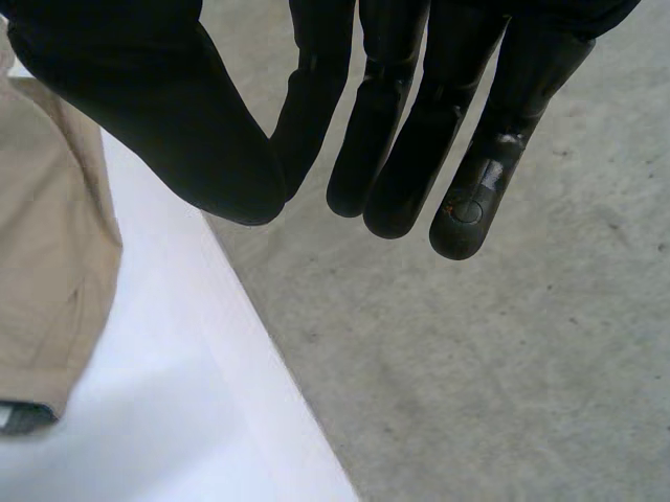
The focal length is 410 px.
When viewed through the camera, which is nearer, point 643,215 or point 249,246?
point 643,215

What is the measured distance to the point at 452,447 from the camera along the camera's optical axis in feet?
2.123

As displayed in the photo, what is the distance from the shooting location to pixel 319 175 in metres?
0.741

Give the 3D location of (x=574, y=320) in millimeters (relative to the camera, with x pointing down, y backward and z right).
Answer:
(106, -595, 353)

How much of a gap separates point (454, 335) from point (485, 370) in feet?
0.226

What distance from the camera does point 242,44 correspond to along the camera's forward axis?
0.804 m

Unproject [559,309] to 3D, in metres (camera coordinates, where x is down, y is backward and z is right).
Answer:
(0.090, -0.602, 0.335)

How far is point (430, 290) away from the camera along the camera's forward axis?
66.8 cm

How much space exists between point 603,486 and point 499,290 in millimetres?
303

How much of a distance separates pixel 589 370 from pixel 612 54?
1.498ft

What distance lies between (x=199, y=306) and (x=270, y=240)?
18.4 centimetres

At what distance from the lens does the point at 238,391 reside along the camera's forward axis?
60.9cm

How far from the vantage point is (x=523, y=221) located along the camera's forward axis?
2.047ft

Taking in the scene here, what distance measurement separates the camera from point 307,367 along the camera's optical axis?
73.9 cm

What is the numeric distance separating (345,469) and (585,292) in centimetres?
48.1

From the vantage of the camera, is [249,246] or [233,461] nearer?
[233,461]

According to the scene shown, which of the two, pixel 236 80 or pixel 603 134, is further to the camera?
pixel 236 80

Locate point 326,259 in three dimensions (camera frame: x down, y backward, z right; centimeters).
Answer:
(2.2, -73.3, -0.9)

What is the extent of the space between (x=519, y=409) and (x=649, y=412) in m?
0.163

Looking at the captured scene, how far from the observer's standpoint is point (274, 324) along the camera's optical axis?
76.3 centimetres

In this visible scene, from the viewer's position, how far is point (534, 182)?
0.620 metres
